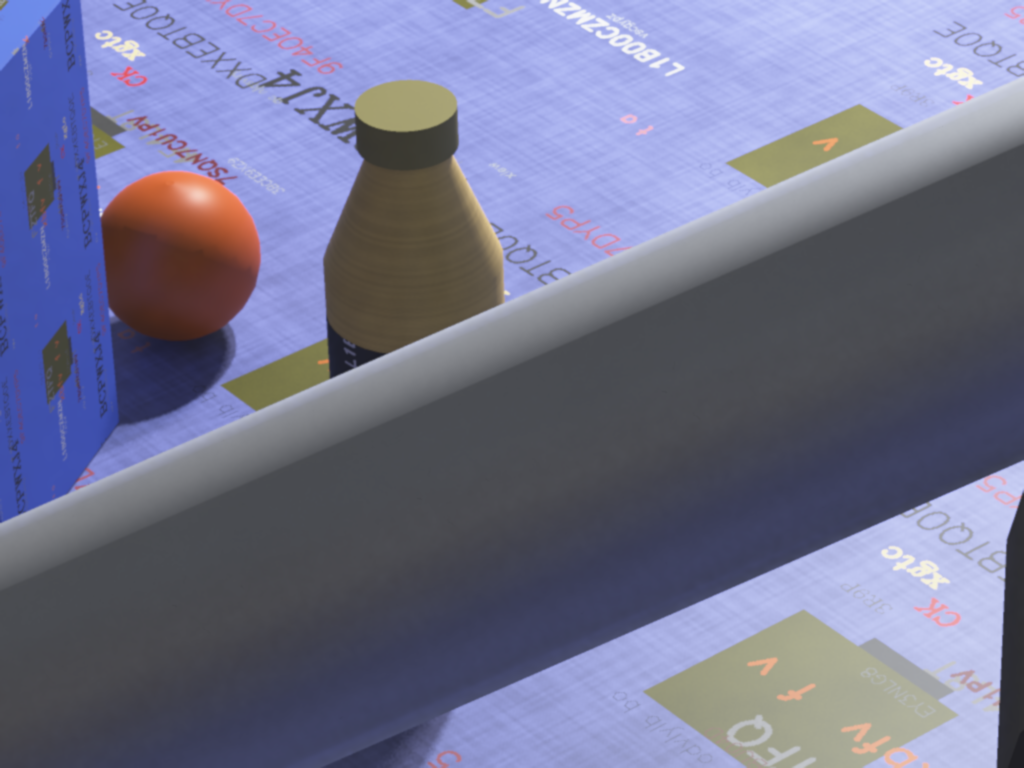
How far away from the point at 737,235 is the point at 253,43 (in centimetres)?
76.2

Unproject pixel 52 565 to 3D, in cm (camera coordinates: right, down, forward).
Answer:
(-9.7, 3.8, 96.5)

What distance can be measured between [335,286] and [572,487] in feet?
1.31

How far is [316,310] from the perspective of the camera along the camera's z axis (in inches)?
61.33

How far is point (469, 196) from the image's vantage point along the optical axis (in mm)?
1344

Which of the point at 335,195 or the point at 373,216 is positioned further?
the point at 335,195

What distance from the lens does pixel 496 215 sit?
160.6 cm

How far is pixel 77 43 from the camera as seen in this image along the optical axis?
1420mm

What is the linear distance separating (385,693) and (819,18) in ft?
2.59

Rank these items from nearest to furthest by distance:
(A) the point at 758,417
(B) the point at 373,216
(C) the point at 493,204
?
(A) the point at 758,417 < (B) the point at 373,216 < (C) the point at 493,204

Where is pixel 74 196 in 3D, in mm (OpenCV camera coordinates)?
(-137, -59, 1437)

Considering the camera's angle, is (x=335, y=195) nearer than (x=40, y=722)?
No

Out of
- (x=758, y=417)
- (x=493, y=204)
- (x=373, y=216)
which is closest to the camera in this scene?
(x=758, y=417)

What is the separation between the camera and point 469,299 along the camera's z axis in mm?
1342

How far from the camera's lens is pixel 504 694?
1.38 metres

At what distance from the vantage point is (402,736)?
4.462 feet

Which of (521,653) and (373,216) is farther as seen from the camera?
(373,216)

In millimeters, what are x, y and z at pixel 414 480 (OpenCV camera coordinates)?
(-20, 20, 957)

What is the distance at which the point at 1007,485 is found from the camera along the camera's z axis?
1.46 m

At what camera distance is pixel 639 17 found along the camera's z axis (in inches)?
67.81

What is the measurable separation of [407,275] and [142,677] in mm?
393

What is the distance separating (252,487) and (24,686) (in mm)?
63

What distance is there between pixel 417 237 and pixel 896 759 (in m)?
0.21
